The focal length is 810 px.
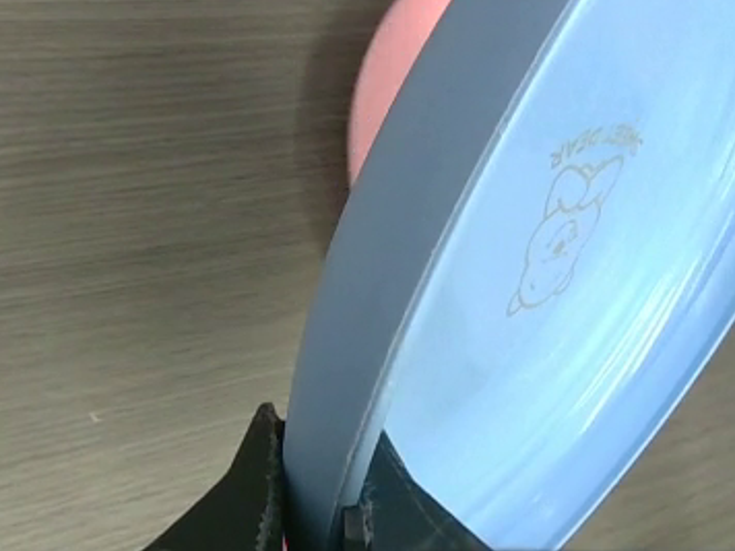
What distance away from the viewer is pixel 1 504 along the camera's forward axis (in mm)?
285

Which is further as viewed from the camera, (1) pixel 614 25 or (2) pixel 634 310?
(2) pixel 634 310

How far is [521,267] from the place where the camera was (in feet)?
0.583

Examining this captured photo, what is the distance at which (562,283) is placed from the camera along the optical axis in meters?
0.198

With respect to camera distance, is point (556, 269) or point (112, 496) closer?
point (556, 269)

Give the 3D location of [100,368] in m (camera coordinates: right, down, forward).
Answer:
(-0.102, 0.035, 0.303)

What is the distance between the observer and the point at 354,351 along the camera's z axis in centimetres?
9.7

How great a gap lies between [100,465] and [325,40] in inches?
7.80

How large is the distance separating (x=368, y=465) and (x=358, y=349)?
0.049 feet

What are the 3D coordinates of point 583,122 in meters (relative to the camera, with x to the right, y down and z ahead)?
(0.043, -0.030, 0.165)

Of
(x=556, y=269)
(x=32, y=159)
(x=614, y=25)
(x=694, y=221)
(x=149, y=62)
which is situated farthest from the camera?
(x=149, y=62)

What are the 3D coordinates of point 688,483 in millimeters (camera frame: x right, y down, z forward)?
(187, 122, 470)

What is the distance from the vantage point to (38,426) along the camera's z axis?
0.292 meters

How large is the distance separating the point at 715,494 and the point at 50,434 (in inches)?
15.07

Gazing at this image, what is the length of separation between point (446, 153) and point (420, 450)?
10.3 centimetres

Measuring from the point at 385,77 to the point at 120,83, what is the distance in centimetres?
10.6

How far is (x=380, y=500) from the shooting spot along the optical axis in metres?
0.095

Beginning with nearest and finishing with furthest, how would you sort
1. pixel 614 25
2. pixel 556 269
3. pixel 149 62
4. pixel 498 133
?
pixel 498 133 → pixel 614 25 → pixel 556 269 → pixel 149 62

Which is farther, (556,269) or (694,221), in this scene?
(694,221)

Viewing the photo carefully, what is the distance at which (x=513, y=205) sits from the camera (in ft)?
0.525

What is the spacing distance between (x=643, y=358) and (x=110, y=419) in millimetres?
193

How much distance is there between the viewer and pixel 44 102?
0.294 metres

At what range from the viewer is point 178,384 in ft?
1.046
